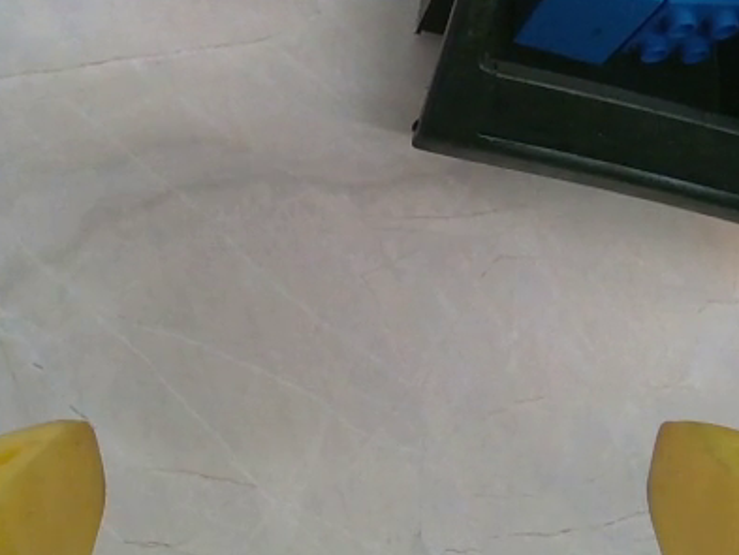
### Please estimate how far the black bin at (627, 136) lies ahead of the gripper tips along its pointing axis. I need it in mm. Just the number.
116

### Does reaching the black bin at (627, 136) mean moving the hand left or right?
right

